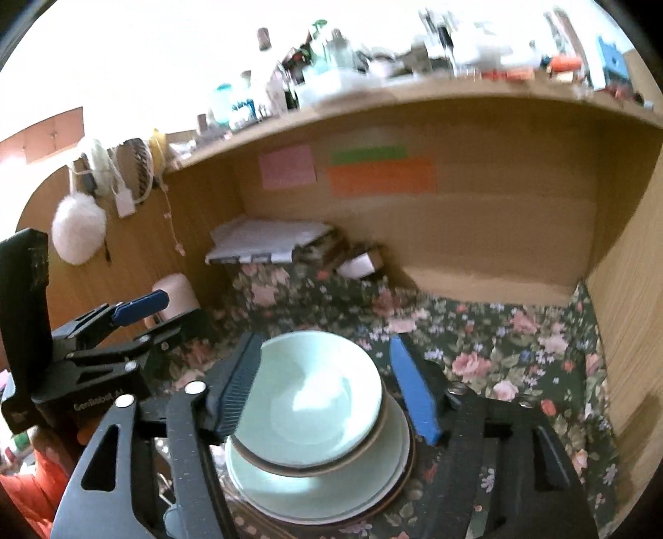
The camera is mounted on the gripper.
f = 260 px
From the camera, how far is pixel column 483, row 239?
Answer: About 38.6 centimeters.
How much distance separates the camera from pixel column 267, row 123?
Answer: Roughly 25.2 centimeters from the viewpoint.
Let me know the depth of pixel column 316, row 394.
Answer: It's 24.9 centimeters away.
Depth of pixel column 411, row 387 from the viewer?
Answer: Close to 8.4 centimeters.
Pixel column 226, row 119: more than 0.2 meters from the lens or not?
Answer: yes
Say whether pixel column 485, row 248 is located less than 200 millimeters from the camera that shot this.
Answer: no
